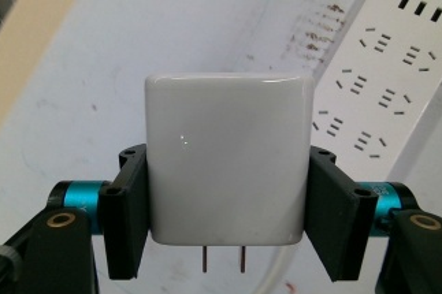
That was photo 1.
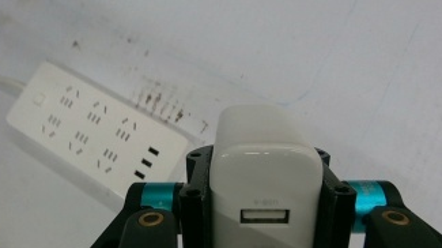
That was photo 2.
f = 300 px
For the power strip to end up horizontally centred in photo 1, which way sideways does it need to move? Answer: left
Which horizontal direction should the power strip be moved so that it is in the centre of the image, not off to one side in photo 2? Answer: right
